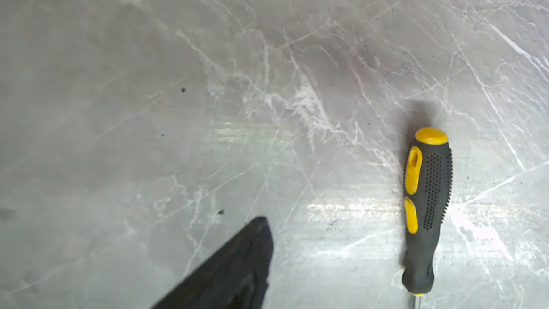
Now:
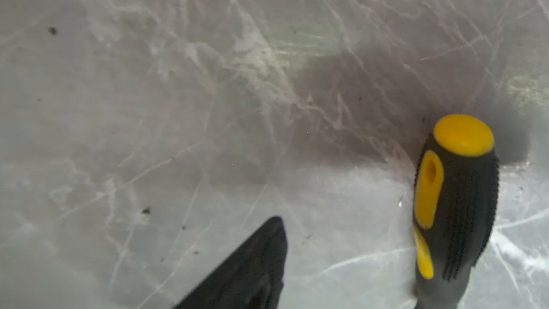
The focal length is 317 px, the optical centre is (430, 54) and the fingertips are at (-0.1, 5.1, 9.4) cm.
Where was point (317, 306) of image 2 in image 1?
[334, 281]
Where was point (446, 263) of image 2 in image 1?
[425, 216]
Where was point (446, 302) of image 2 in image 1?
[426, 248]
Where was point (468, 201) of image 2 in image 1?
[436, 175]
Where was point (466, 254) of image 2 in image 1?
[437, 209]
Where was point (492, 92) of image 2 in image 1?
[446, 116]
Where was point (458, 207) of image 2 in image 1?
[430, 179]
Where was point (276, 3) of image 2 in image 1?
[322, 69]
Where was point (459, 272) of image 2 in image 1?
[433, 223]
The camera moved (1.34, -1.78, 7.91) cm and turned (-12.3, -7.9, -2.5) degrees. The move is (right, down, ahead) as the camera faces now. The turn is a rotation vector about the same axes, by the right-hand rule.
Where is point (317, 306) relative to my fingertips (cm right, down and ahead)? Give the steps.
In image 1: (334, 281)
Lens distortion: small
With the camera's turn undone = (334, 281) rotated by (12.3, 7.9, 2.5) degrees = (381, 183)
Shift in y = 183 - 306 = -123 px
Pixels from centre = 183 - 54 = 129 px
Depth = (focal length * move down - pixels from centre * move ahead) / shift = (317 * (-1.78) - 129 * 7.91) / (-123) = (-564.26 - 1020.39) / (-123) = -1584.65 / (-123) = 12.9 cm
Right of the camera ~ -4.6 cm
Down from the camera ~ 9.6 cm
Offset = (right, down, depth) - fingertips = (-4.6, 9.6, 12.9) - (-0.1, 5.1, 9.4) = (-4.5, 4.5, 3.5) cm
Between the fingers? no
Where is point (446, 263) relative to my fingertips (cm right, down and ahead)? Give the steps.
In image 1: (425, 216)
Lens distortion: small
With the camera's turn undone = (425, 216) rotated by (12.3, 7.9, 2.5) degrees = (463, 139)
Shift in y = 139 - 263 = -124 px
Pixels from centre = 139 - 54 = 85 px
Depth = (focal length * move down - pixels from centre * move ahead) / shift = (317 * (-1.78) - 85 * 7.91) / (-124) = (-564.26 - 672.35) / (-124) = -1236.61 / (-124) = 10.0 cm
Right of the camera ~ 0.5 cm
Down from the camera ~ 6.2 cm
Offset = (right, down, depth) - fingertips = (0.5, 6.2, 10.0) - (-0.1, 5.1, 9.4) = (0.6, 1.1, 0.6) cm
Between the fingers? maybe
